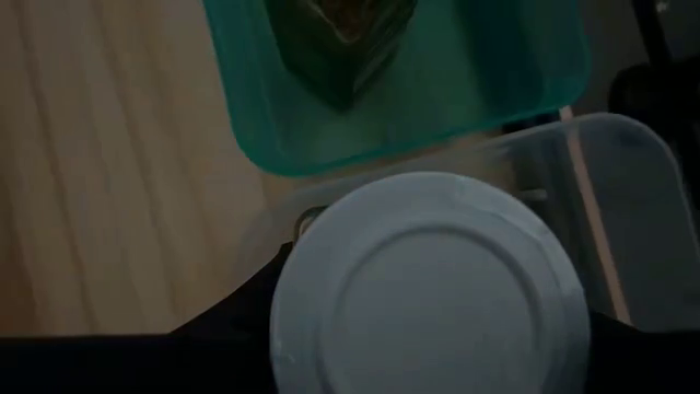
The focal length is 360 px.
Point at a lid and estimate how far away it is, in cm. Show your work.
Pixel: (429, 304)
Opposite edges: (279, 282), (579, 282)
Size in pixels = 579 - 279 = 300 px
True size ≈ 4.8 cm
Depth = focal length · true size / size in pixels = 360 · 4.8 / 300 = 5.8 cm
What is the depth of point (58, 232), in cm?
17.3
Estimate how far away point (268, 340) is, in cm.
6.6
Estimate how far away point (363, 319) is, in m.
0.06
